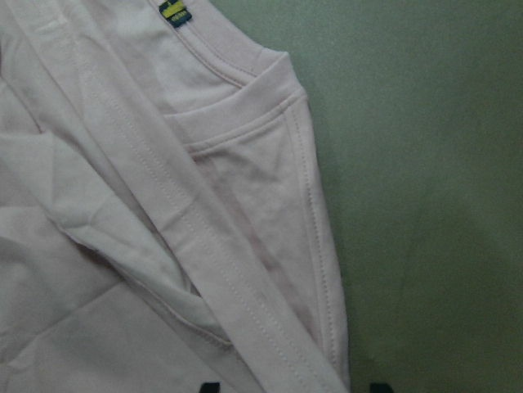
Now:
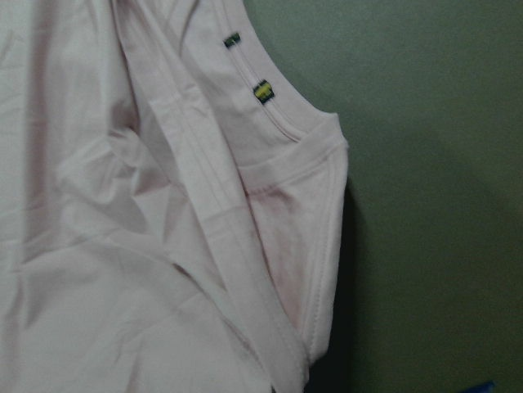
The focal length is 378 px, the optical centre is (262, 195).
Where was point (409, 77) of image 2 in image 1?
out of view
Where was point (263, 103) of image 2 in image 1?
moved
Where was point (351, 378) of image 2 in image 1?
out of view
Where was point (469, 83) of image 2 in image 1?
out of view
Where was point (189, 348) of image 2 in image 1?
out of view
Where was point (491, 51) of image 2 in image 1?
out of view
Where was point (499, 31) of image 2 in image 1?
out of view
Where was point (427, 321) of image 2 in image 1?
out of view
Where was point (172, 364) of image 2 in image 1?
out of view
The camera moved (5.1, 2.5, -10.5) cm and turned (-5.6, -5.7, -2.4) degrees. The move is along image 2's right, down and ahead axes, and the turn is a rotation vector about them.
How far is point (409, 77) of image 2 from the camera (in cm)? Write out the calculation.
Same point in image 1: out of view, so can't triangulate
Depth ≈ 24.8 cm
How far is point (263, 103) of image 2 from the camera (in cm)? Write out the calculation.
Same point in image 1: it moved, so can't triangulate
Depth ≈ 27.1 cm
